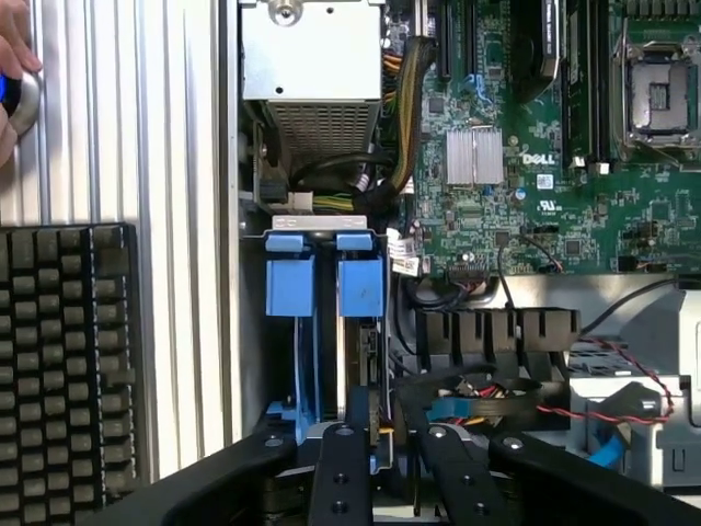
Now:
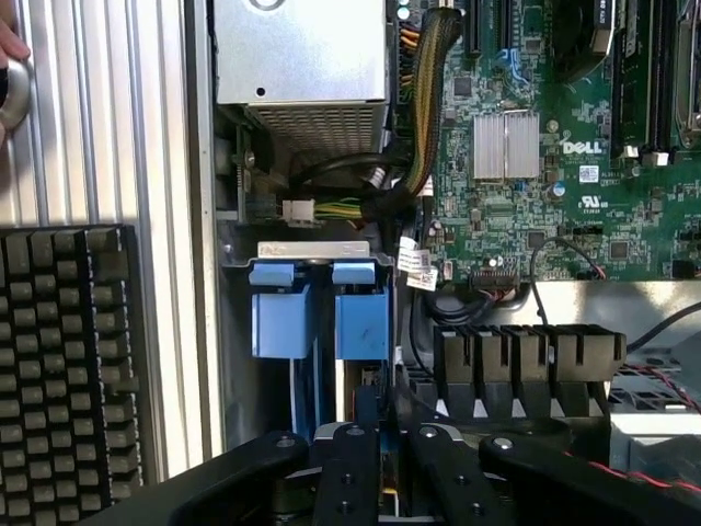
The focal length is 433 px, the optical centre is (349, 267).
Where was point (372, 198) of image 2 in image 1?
[362, 194]
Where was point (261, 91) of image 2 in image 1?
[279, 90]
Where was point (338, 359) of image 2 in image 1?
[340, 317]
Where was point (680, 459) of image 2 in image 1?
[625, 404]
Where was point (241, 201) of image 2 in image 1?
[256, 184]
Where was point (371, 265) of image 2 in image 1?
[368, 236]
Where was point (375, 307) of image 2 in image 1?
[371, 270]
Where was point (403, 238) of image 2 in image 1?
[389, 229]
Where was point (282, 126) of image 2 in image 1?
[289, 125]
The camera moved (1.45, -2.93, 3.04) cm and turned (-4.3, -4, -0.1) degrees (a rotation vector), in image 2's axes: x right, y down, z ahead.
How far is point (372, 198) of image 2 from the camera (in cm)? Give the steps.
In image 1: (362, 194)
Lens distortion: small
With the camera's turn undone = (362, 194) rotated by (4.3, 4, 0.1) degrees = (393, 160)
Shift in y = 160 − 198 = -38 px
Pixels from centre = 160 − 267 = -107 px
Depth = (focal length × move down − pixels from centre × move ahead) / shift = (433 × (-2.93) − (-107) × 3.04) / (-38) = (-1268.69 − (-325.28)) / (-38) = -943.41 / (-38) = 24.8 cm
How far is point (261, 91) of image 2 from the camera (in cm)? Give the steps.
In image 1: (279, 90)
Lens distortion: small
With the camera's turn undone = (279, 90) rotated by (4.3, 4, 0.1) degrees = (308, 52)
Shift in x = 308 − 261 = 47 px
Pixels from centre = 308 − 349 = -41 px
Depth = (focal length × move right − pixels from centre × move ahead) / shift = (433 × 1.45 − (-41) × 3.04) / 47 = (627.85 − (-124.64)) / 47 = 752.49 / 47 = 16.0 cm
